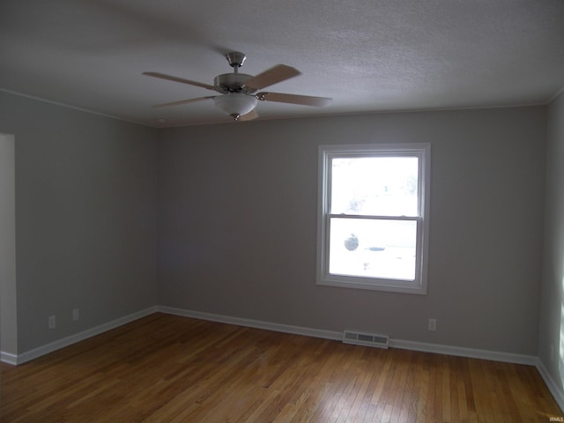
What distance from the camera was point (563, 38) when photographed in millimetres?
2133

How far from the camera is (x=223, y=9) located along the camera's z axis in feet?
6.07

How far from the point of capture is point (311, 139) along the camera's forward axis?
445cm

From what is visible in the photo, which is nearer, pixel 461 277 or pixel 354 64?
pixel 354 64

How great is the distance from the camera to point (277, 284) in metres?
4.66

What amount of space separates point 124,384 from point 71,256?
1.56 metres

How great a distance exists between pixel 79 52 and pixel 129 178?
253 centimetres

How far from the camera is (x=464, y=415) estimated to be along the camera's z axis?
2.88 m

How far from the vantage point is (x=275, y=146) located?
4609 mm

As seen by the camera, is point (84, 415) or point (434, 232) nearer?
point (84, 415)

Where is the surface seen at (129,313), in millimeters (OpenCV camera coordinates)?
(-1902, 1266, 4891)

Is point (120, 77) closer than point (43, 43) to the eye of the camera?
No

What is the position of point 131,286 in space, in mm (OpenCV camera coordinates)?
(-1886, 946, 4934)

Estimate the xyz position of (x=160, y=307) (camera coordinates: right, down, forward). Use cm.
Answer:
(-165, 130, 534)

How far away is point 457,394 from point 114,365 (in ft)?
9.92

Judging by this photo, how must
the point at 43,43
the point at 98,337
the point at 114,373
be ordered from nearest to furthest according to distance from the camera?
the point at 43,43 → the point at 114,373 → the point at 98,337

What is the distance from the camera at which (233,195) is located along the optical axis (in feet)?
15.9

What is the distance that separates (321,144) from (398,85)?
1.38 m

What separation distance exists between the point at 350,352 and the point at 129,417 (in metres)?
2.18

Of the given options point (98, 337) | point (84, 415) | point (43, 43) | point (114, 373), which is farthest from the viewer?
point (98, 337)

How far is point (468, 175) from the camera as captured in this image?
3.89 m

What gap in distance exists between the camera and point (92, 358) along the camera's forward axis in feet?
12.5

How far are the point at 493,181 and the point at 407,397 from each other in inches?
85.5
